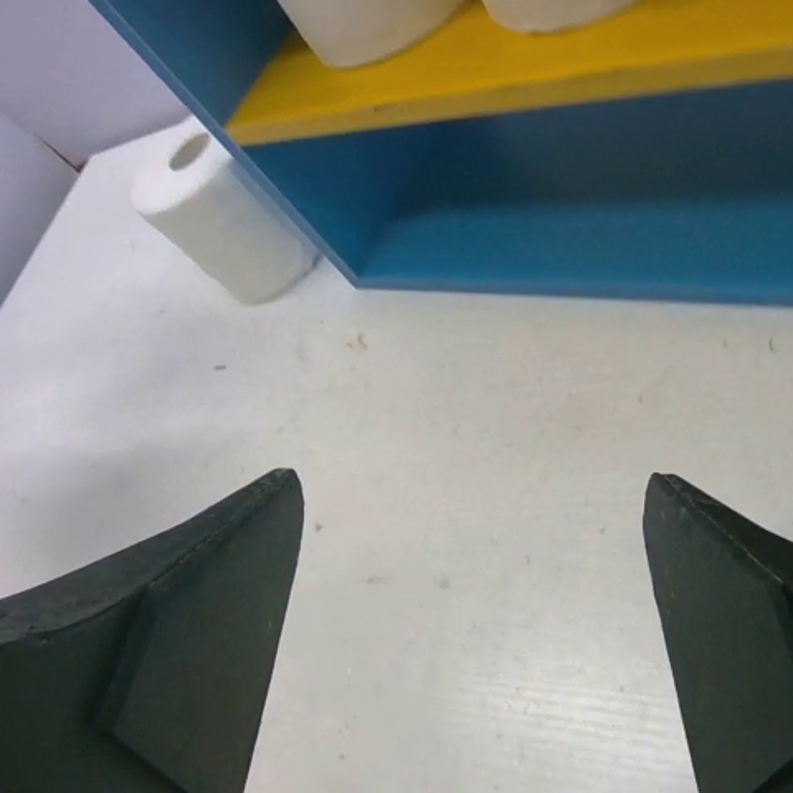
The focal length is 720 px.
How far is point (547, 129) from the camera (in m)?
0.485
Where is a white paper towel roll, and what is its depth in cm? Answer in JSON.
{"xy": [190, 197], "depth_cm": 46.6}
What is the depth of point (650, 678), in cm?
28.4
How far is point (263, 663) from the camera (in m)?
0.124
